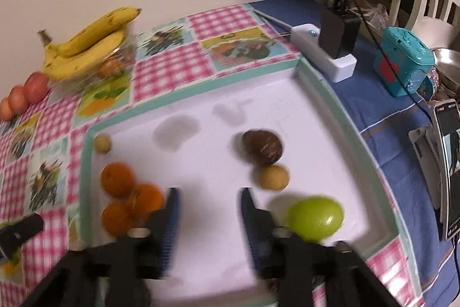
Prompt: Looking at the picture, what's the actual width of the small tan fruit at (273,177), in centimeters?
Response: 2.9 centimeters

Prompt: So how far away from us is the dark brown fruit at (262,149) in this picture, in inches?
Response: 7.2 inches

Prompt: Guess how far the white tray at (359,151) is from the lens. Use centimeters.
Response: 17.0 centimeters

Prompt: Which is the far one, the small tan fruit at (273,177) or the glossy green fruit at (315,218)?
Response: The small tan fruit

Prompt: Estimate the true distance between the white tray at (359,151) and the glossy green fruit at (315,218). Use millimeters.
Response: 91 millimeters

